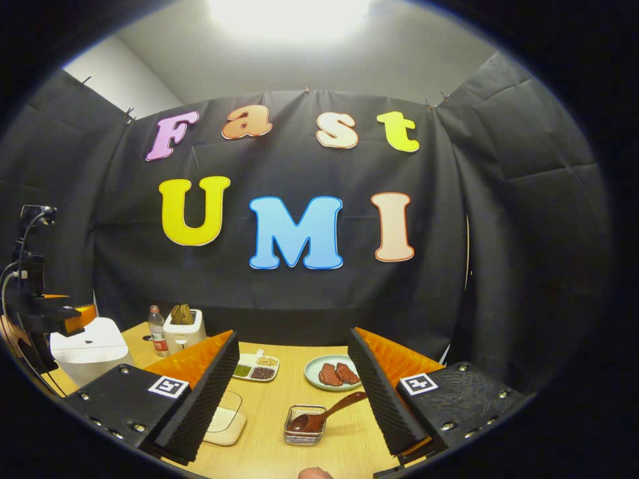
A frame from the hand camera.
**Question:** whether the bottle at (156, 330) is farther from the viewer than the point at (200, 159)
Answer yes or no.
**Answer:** no

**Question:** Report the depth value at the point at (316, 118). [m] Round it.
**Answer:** approx. 0.87 m

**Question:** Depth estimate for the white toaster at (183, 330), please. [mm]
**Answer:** approx. 478 mm

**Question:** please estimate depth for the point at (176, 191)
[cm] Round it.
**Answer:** approx. 75 cm

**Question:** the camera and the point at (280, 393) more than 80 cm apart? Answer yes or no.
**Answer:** no

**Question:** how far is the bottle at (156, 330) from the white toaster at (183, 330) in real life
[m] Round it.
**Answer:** approx. 0.11 m

